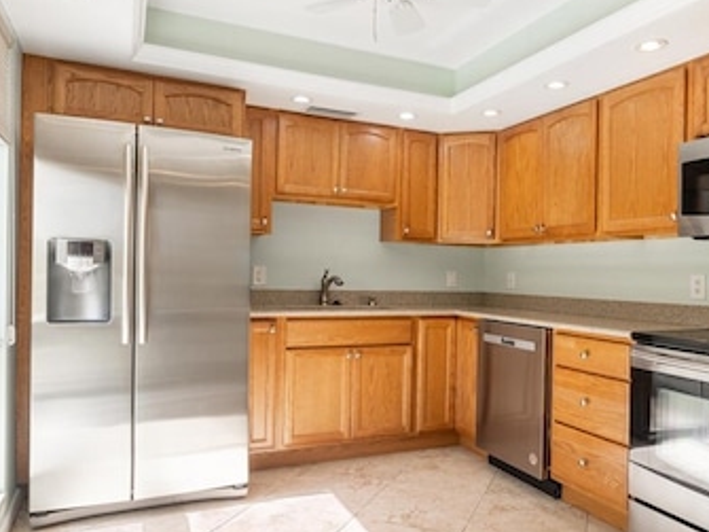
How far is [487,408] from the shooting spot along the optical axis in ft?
11.2

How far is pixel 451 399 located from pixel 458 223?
45.7 inches

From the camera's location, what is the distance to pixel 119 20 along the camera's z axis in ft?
8.18

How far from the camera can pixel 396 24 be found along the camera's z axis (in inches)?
102

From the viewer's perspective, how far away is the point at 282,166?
3649 millimetres

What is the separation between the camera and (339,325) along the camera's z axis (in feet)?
11.5

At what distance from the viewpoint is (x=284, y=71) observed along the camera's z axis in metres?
3.18

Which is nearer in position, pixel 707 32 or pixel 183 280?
pixel 707 32

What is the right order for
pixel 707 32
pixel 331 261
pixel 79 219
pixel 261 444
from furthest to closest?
1. pixel 331 261
2. pixel 261 444
3. pixel 79 219
4. pixel 707 32

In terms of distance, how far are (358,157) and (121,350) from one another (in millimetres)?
1847

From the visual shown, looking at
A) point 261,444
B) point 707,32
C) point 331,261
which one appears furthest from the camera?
point 331,261

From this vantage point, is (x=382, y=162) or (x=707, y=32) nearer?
(x=707, y=32)

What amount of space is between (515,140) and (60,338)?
9.11 feet

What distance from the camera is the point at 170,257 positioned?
2871mm

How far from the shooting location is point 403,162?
3.94 metres

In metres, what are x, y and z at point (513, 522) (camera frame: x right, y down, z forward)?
(0.74, 1.19, 2.66)

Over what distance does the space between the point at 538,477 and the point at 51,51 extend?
3.13 meters

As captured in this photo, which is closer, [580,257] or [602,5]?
[602,5]

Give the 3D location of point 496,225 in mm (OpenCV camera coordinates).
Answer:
(958, -264, 3891)

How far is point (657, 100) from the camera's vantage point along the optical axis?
2.71 m

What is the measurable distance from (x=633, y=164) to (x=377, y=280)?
75.7 inches

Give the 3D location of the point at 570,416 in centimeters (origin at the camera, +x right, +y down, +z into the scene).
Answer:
(106, 73, 279)

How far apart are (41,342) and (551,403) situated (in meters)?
2.41
